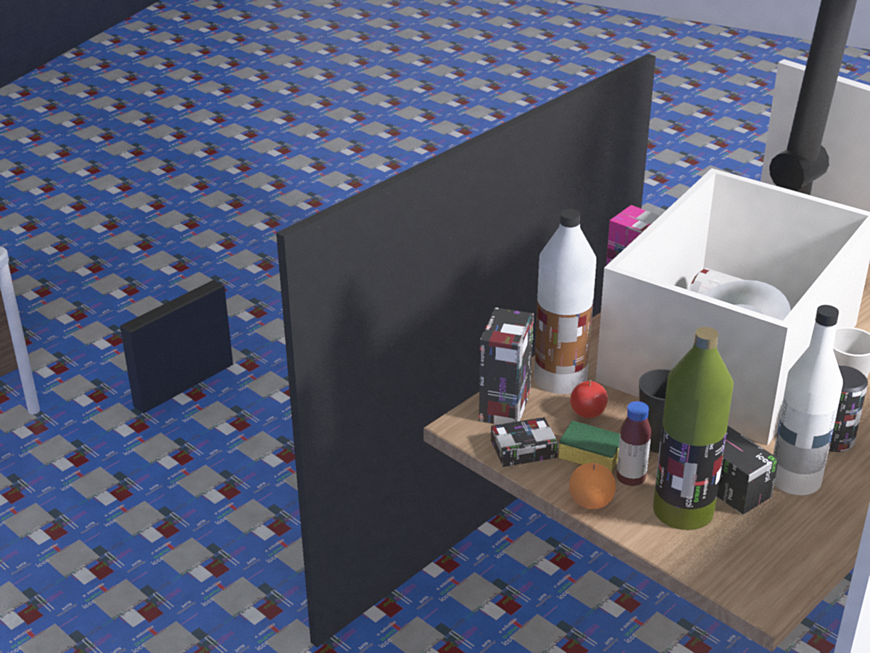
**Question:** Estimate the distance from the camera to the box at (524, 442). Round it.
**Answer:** 2.0m

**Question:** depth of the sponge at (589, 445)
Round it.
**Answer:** 2.0m

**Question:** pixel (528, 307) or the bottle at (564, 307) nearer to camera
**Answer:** The bottle at (564, 307)

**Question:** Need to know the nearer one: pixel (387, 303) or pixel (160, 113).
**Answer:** Pixel (387, 303)

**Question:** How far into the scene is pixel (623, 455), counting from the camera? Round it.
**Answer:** 1.9m

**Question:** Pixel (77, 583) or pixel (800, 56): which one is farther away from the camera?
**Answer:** Pixel (800, 56)

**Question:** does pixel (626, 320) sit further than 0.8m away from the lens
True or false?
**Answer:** True

